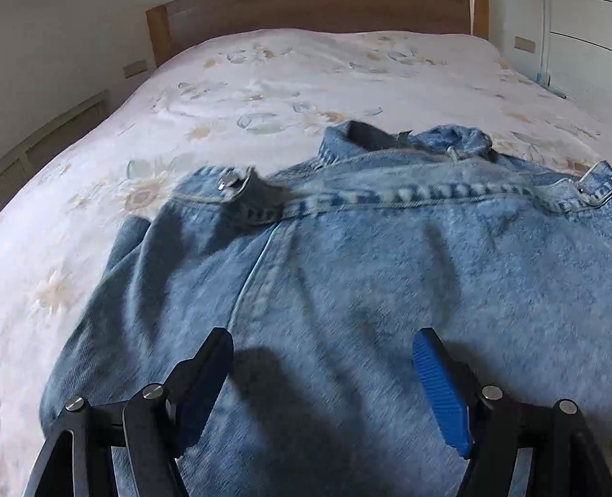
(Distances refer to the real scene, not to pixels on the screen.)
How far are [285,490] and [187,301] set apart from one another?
0.376 feet

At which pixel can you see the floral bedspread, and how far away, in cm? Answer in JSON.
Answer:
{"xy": [271, 89], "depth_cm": 60.5}

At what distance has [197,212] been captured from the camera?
0.208 m

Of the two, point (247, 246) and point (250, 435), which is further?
point (247, 246)

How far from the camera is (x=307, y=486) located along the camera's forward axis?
0.082m

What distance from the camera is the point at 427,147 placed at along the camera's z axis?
0.292 m

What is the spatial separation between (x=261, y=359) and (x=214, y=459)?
0.050m

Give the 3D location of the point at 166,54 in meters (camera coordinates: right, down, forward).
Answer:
(-0.786, -1.072, 1.237)

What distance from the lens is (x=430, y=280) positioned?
14.1cm

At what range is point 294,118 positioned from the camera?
42.3cm

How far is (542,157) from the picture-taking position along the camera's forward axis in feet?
0.906

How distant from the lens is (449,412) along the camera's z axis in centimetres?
6.8

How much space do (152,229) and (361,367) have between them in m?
0.170

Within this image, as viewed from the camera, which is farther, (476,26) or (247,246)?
(476,26)

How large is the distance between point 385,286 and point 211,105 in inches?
23.65

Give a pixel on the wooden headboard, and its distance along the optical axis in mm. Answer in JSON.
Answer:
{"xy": [318, 2], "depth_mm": 1088}

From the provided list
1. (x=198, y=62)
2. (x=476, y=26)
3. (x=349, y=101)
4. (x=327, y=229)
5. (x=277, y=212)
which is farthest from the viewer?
(x=476, y=26)

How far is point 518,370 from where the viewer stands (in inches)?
4.00

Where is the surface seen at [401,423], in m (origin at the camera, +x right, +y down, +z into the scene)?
(0.037, 0.069, 0.097)
